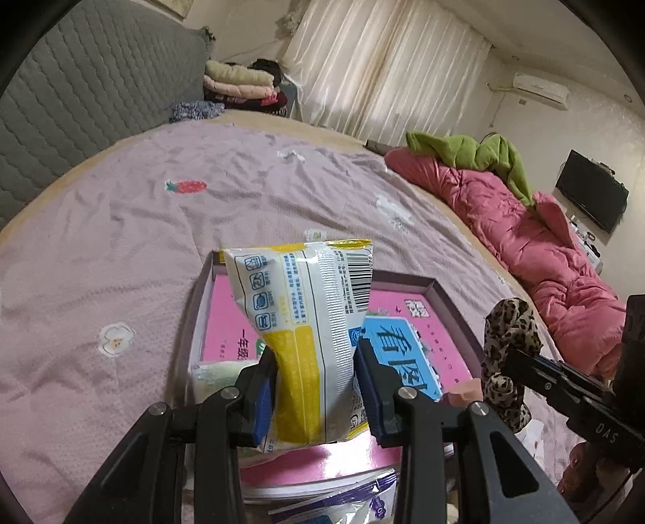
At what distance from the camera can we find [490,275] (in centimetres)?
48.3

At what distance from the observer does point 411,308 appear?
0.310 meters

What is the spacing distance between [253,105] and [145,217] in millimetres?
1527

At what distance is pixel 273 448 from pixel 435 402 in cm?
7.6

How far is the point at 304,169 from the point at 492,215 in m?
0.675

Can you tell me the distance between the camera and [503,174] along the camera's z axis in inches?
31.48

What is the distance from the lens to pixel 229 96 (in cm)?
122.6

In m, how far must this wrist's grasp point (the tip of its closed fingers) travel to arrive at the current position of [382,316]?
0.171

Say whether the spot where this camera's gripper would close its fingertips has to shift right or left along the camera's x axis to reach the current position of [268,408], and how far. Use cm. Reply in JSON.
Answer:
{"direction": "left", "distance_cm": 1.9}

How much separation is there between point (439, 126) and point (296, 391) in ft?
10.975

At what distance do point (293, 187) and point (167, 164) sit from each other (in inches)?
10.64

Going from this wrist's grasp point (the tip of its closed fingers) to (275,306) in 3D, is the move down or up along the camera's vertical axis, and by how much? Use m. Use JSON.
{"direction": "up", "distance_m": 0.025}

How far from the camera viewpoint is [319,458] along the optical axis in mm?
145

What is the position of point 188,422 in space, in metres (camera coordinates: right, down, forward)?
(-0.043, 0.046, 0.063)

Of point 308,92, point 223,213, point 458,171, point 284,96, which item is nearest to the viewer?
point 223,213

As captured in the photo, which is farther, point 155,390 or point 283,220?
point 283,220

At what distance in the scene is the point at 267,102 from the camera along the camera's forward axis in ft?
4.435

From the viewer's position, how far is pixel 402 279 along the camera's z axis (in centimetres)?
32.4

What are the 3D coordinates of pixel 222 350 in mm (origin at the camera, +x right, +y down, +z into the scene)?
(-82, 58, 192)

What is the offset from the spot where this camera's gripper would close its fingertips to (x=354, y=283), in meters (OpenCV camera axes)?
(0.016, -0.034, -0.020)

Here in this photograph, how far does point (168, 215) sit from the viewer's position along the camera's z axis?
290mm

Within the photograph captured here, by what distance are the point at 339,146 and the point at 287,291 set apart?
1.105 m

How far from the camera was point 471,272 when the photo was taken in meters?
0.462

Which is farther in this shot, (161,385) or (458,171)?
(458,171)

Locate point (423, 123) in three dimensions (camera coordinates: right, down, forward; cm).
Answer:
(124.2, -189.2, 232.8)

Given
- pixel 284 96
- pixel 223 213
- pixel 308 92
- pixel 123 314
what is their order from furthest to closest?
1. pixel 308 92
2. pixel 284 96
3. pixel 223 213
4. pixel 123 314

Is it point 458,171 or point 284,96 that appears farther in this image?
point 284,96
